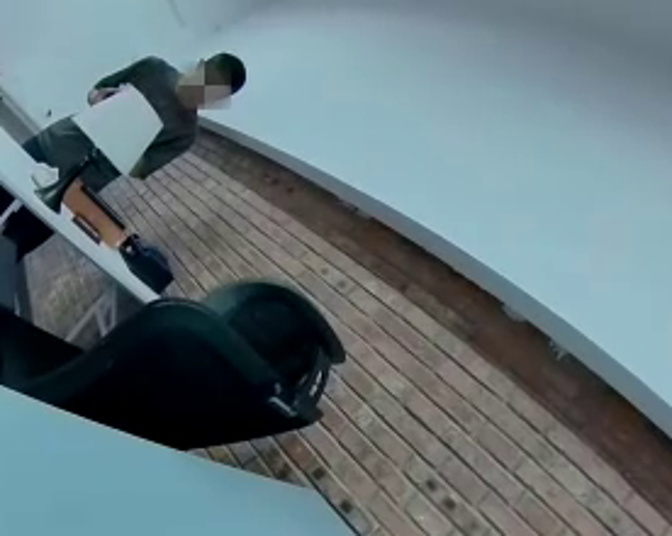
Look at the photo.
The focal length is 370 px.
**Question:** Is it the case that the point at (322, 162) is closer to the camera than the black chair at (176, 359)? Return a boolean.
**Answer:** false

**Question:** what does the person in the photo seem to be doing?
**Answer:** they seem to be holding a large pale sheet or panel while near a white table.

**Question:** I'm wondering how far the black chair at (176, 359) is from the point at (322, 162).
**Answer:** 40.3 inches

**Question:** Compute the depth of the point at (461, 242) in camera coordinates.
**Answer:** 38.2 inches

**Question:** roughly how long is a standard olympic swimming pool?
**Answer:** an olympic swimming pool is 50 metres long.

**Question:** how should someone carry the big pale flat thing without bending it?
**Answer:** hold it with both hands on opposite edges and keep it flat and steady.

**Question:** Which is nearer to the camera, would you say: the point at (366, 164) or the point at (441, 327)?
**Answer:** the point at (441, 327)

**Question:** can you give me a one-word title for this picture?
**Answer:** workspace

